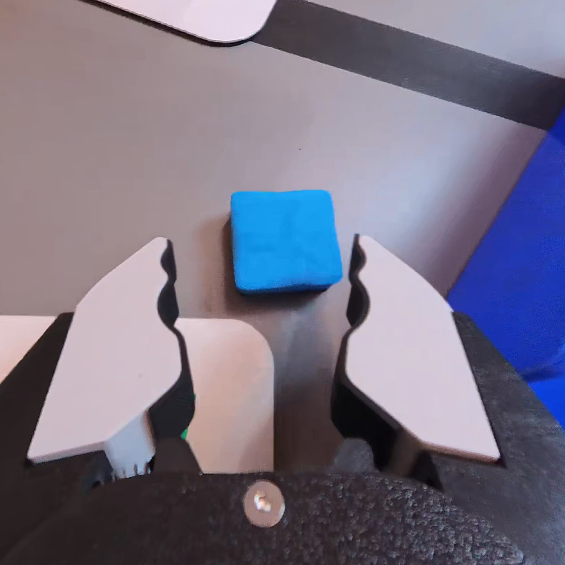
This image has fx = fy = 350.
### What's the depth to point [131, 15]?
202 millimeters

### camera to point [129, 234] longer than camera to point [434, 96]?
Nope

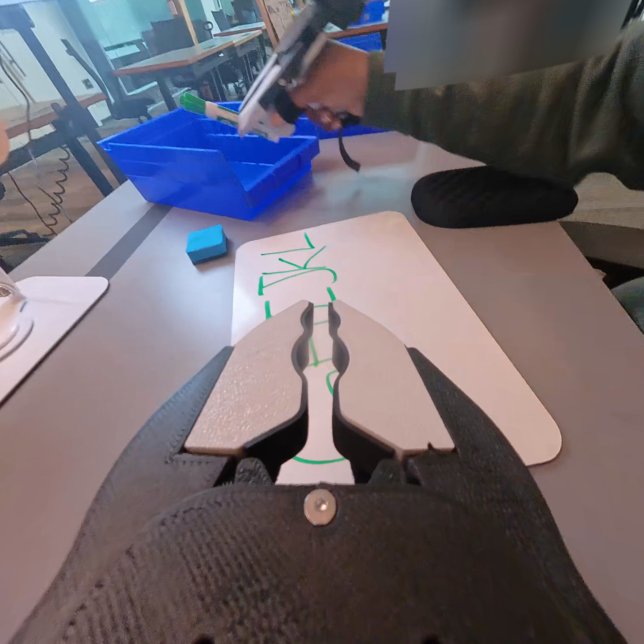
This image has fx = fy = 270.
### What's the depth to point [437, 405]?
75 millimeters

### camera to point [146, 276] longer than camera to point [353, 413]?
Yep

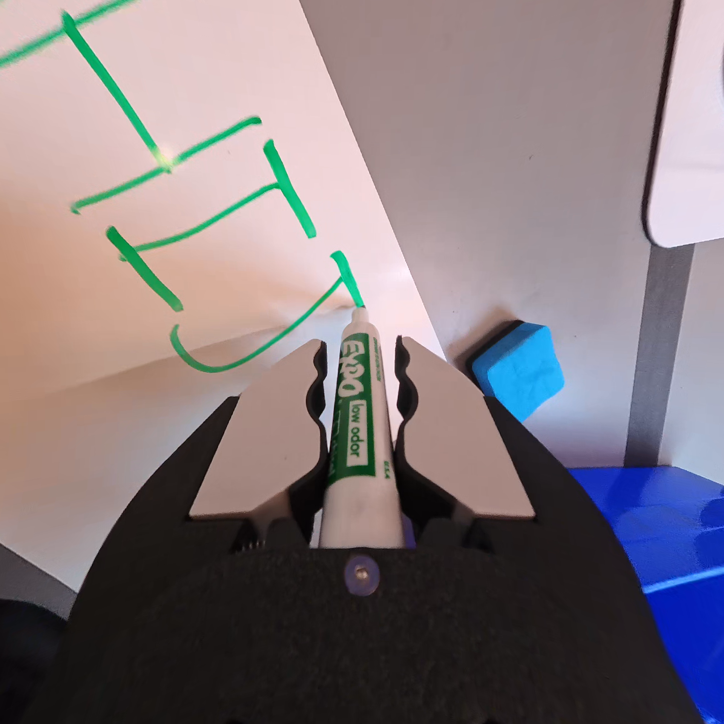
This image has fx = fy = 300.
### What's the depth to point [488, 21]?
143 millimeters

### camera to point [493, 652] longer than camera to point [159, 515]?
Nope

